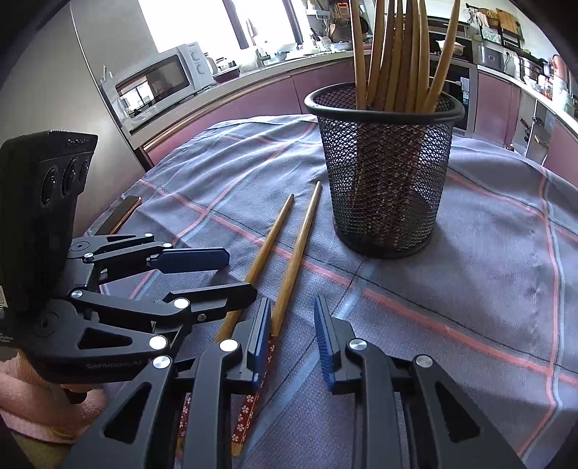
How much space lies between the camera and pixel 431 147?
0.258 feet

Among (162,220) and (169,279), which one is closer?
(169,279)

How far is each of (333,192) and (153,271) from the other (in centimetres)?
18.1

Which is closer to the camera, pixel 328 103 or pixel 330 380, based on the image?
pixel 330 380

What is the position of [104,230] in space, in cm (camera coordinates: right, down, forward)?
(-31.0, -3.3, 27.3)

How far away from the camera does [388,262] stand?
0.444 ft

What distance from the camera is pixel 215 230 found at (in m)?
0.200

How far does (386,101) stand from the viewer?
0.110 m

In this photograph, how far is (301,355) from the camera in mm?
114

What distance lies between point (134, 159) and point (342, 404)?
0.611 m

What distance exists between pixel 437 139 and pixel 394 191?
0.035 metres

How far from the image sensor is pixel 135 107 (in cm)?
53.5

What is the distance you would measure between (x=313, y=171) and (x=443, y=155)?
0.148 m

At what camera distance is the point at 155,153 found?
0.521m

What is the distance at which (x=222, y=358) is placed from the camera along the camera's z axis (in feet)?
0.223

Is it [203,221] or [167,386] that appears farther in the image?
[203,221]

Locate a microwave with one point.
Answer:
(162, 76)

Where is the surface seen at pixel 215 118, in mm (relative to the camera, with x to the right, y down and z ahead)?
(-253, -442, 622)
